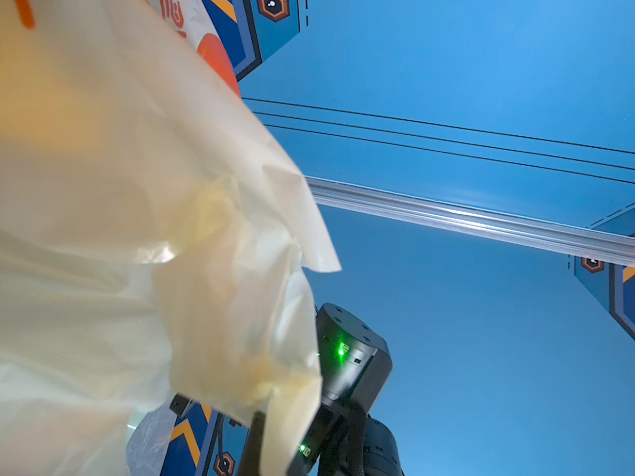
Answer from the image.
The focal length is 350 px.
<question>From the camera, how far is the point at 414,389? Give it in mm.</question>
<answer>approx. 758 mm</answer>
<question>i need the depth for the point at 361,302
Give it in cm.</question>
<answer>approx. 80.9 cm</answer>
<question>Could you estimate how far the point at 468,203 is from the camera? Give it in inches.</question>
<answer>approx. 32.2 in</answer>
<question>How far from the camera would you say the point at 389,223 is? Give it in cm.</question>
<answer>approx. 86.4 cm</answer>
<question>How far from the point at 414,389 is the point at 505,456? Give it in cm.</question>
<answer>approx. 19.2 cm</answer>
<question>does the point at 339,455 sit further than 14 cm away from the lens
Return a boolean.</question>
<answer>true</answer>
